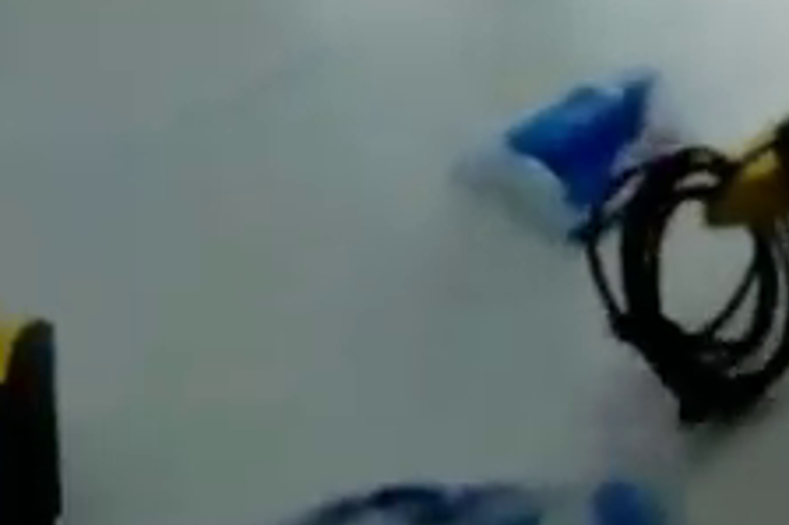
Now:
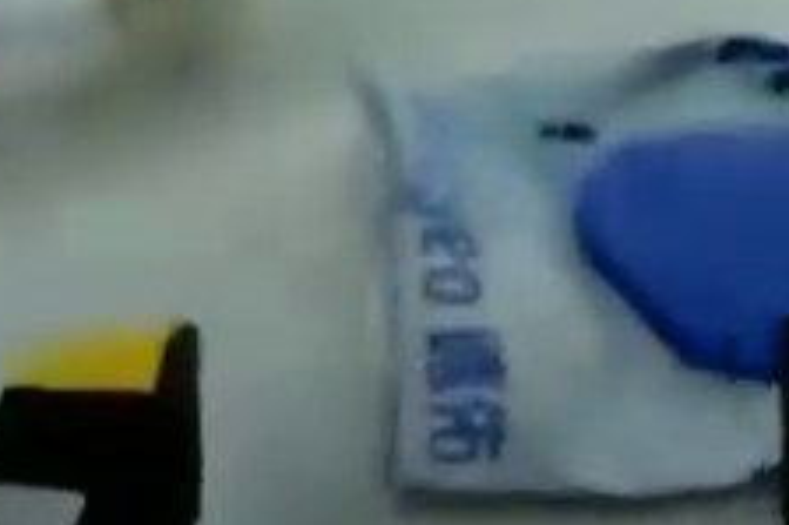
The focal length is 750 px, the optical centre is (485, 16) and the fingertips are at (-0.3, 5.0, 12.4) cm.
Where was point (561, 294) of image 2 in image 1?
out of view
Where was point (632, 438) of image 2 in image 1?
out of view
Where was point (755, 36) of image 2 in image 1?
[407, 486]
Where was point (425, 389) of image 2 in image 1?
out of view
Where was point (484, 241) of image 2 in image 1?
out of view
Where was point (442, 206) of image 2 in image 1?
out of view
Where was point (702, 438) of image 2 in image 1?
out of view
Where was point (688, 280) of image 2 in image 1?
out of view
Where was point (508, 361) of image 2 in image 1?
out of view
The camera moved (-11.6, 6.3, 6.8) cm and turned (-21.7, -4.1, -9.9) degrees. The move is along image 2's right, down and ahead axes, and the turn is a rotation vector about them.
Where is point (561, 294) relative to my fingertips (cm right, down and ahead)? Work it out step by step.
Match in image 1: out of view, so can't triangulate
Estimated depth: about 15.2 cm
Right of the camera: about 1.6 cm
Down from the camera: about 5.9 cm
From the fingertips = (right, down, depth) - fingertips = (1.6, 5.9, 15.2) - (-0.3, 5.0, 12.4) = (1.9, 0.9, 2.8) cm
Would closing now pinch that exact spot? no
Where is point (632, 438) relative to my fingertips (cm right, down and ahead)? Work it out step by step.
Match in image 1: out of view, so can't triangulate
Estimated depth: about 13.0 cm
Right of the camera: about 2.9 cm
Down from the camera: about 8.4 cm
From the fingertips = (right, down, depth) - fingertips = (2.9, 8.4, 13.0) - (-0.3, 5.0, 12.4) = (3.2, 3.4, 0.6) cm
Would closing now pinch that exact spot? no
